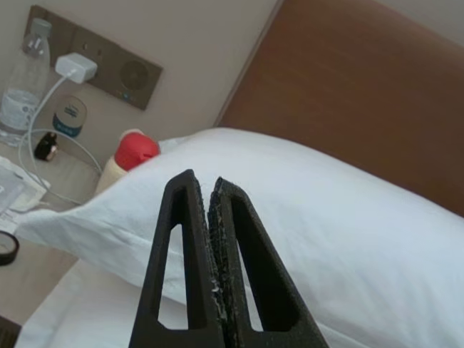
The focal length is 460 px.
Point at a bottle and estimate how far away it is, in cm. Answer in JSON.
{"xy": [25, 89], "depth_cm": 90.3}
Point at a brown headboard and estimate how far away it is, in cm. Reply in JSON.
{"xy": [361, 87], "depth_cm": 79.6}
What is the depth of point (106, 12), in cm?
86.1
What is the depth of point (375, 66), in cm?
77.9
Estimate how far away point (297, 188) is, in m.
0.559
